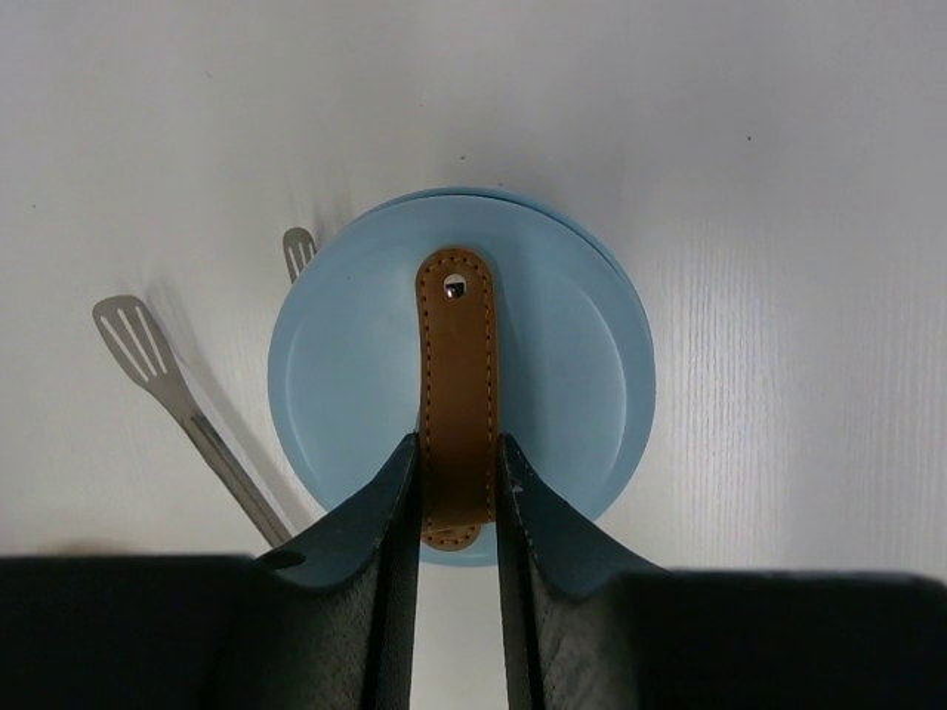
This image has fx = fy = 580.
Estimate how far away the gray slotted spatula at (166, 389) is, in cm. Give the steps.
Real size ≈ 16.3 cm
Edge pixels: (108, 298), (245, 514)
Apparent size = √((245 − 108)² + (514 − 298)²) = 256 px
Distance = focal length × real size ÷ apparent size = 580 × 16.3 ÷ 256 = 36.9 cm
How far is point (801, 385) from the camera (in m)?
0.319
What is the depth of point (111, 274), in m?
0.361
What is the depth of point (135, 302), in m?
0.363
